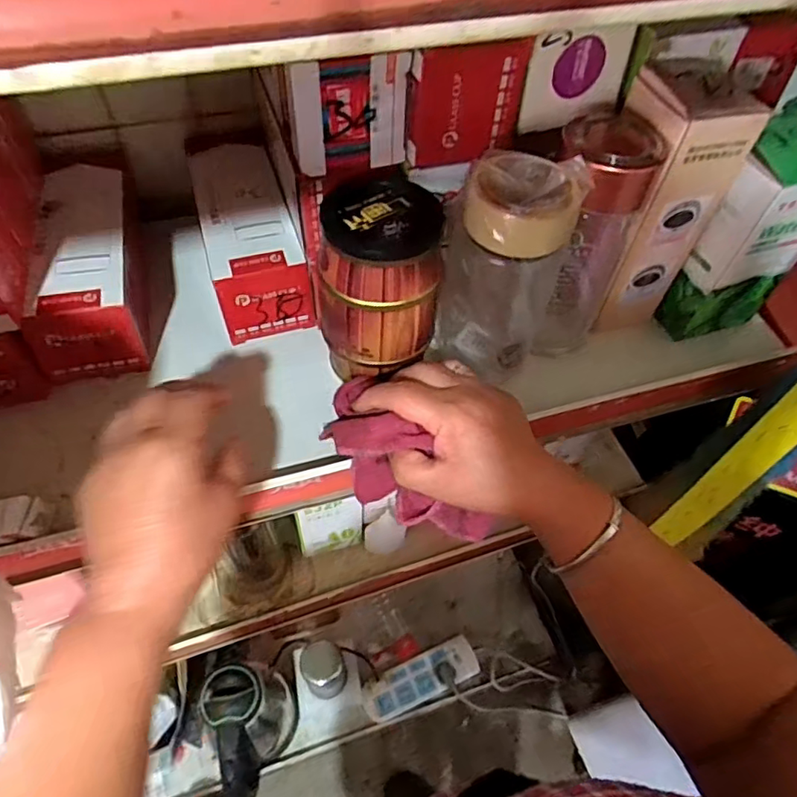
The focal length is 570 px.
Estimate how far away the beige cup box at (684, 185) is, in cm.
42.3
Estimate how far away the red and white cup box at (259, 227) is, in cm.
47.5
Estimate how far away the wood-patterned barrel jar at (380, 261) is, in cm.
39.1
